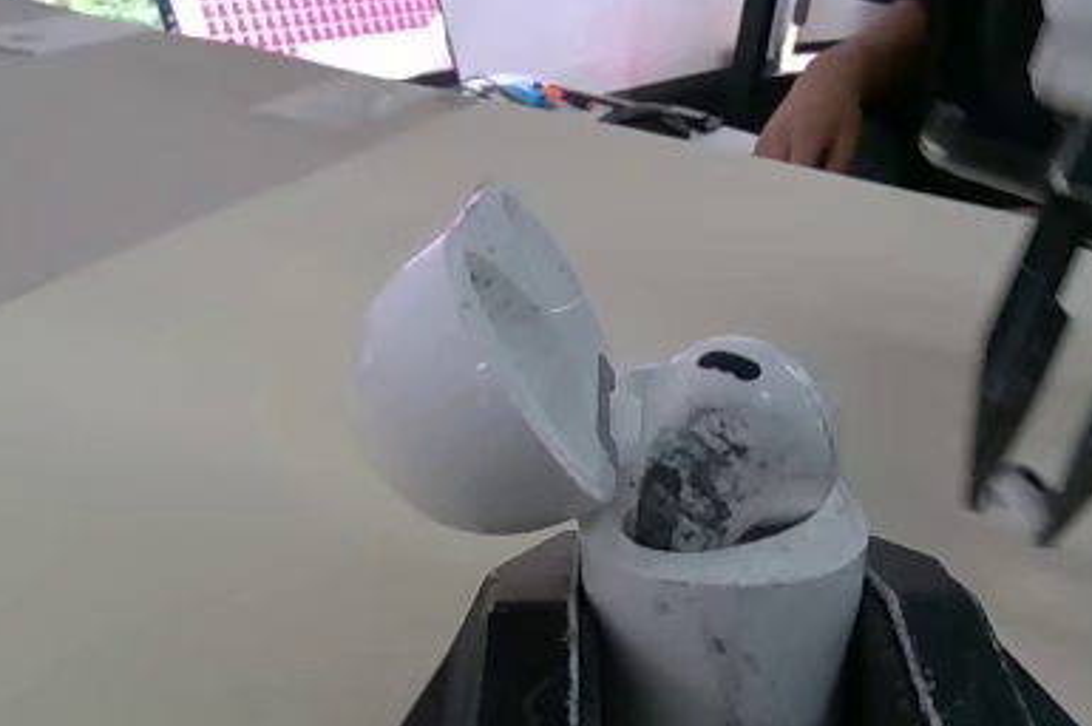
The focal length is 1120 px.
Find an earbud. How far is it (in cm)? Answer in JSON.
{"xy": [741, 463], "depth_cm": 7.3}
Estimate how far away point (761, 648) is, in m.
0.073
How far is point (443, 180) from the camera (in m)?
0.483
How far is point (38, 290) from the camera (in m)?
0.335
